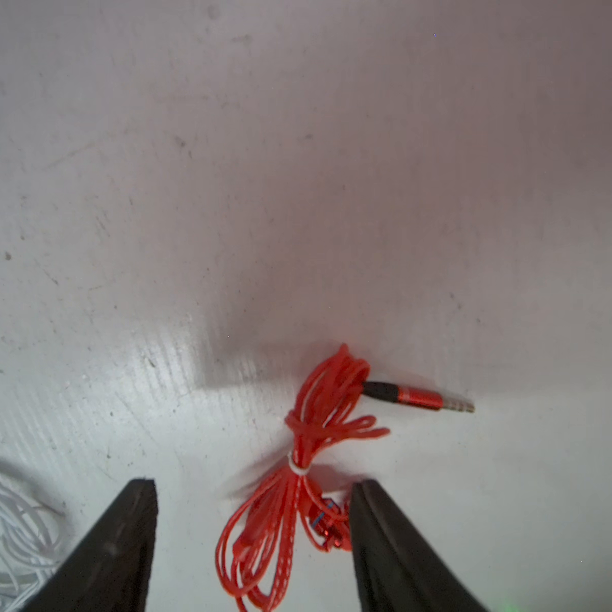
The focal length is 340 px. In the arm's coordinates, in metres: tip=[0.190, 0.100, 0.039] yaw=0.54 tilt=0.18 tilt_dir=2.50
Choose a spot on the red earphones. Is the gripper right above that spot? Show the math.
Red earphones: pixel (294, 477)
Where the gripper would land: (268, 419)
Gap right in the image ~ 0.010 m
Gap up in the image ~ -0.016 m
Image right, in the arm's axes = (cos(yaw), sin(yaw)) = (cos(0.54), sin(0.54)) = (0.858, 0.514)
Image up, in the arm's axes = (-sin(yaw), cos(yaw)) = (-0.514, 0.858)
Move = gap right * image right + gap up * image up = 0.010 * (0.858, 0.514) + (-0.016) * (-0.514, 0.858) = (0.017, -0.009) m
Target = tip + move = (0.190, 0.100) + (0.017, -0.009) = (0.207, 0.091) m
Distance to move = sqrt(0.017**2 + (-0.009)**2) = 0.019 m
Lined up (within 0.02 m)? 0.019 < 0.02, so yes
